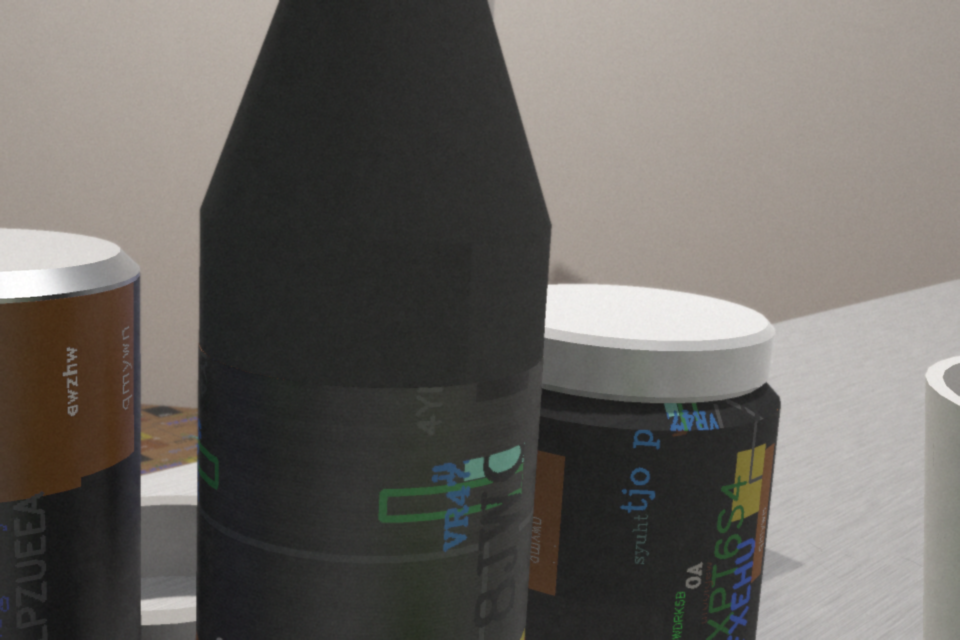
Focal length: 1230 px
Operator: camera distance: the surface at (787, 15) less than the jar @ (651, 467)? Write 1 for yes and 0 for no.
Robot: 0
Operator: When you look at this picture and think about how far things are from the camera, which would you say is nearer, the surface at (109, 493) or the surface at (345, 479)?
Robot: The surface at (345, 479) is closer.
Operator: Guess how far the surface at (750, 138) is from the lens. (Unit: cm)
Robot: I'd say 307.7 centimetres.
Operator: depth from camera for the surface at (22, 457)
(Unit: cm)
Robot: Estimated at 23.0 centimetres.
